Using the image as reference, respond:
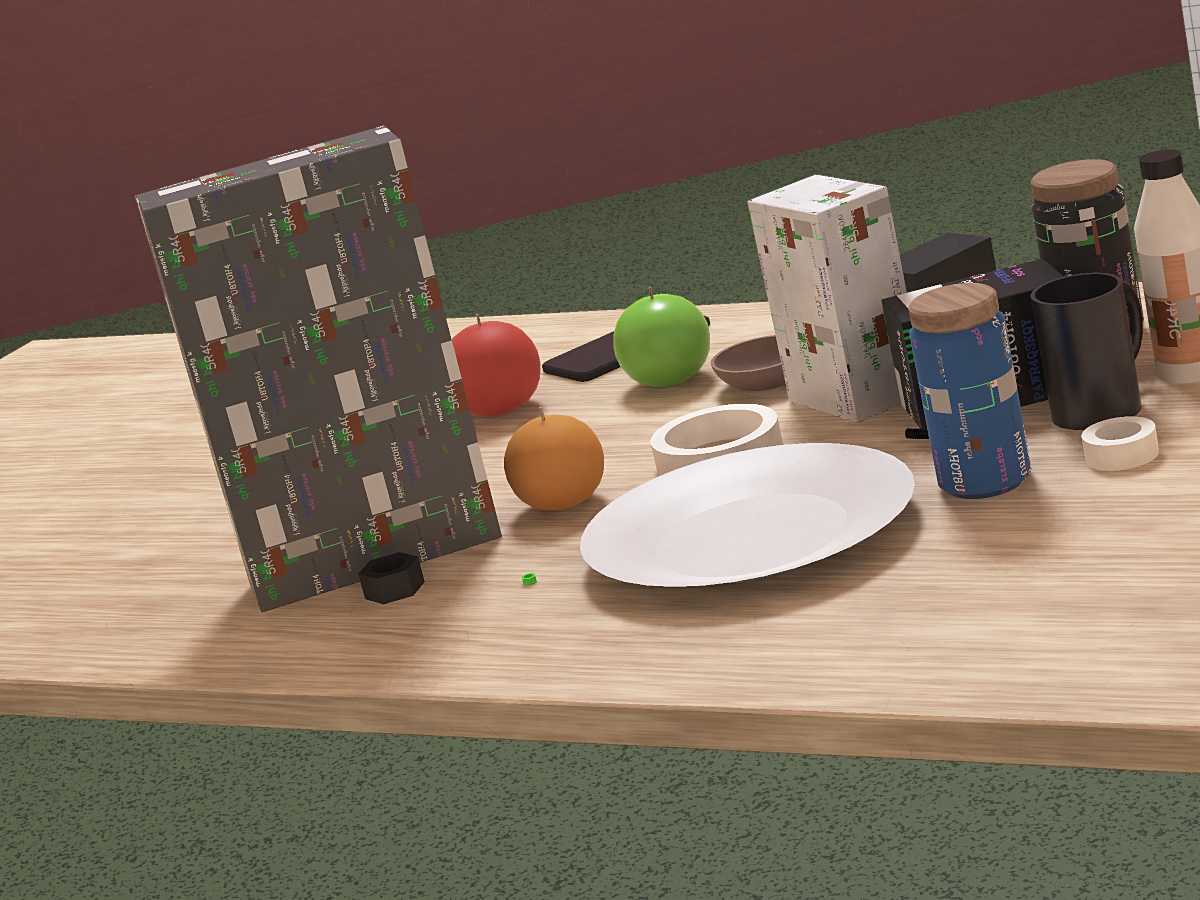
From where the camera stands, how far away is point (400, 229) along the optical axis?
1.773 metres

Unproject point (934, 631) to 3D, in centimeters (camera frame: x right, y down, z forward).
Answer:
(20.6, 11.2, 155.0)

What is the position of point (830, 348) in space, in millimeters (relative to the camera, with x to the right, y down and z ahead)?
(175, -77, 1909)

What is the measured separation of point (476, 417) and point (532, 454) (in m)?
0.289

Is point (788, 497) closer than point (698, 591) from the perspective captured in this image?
No

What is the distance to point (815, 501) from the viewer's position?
1778mm

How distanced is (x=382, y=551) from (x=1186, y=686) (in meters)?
0.648

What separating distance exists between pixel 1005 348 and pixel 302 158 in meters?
0.505

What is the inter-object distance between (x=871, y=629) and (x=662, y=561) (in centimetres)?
21.1

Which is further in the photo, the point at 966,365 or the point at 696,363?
the point at 696,363

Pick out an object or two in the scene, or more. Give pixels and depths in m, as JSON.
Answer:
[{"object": "plate", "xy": [747, 515], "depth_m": 1.782}, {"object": "jar", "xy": [969, 391], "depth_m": 1.693}]

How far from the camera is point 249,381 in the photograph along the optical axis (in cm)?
177.4

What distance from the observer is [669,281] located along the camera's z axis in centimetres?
454.0

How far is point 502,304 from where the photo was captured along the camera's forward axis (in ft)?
15.225

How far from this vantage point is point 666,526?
1792mm

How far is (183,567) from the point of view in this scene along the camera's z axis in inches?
76.73

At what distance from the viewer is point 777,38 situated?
511.9 cm

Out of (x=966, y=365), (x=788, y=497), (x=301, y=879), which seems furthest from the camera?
(x=301, y=879)
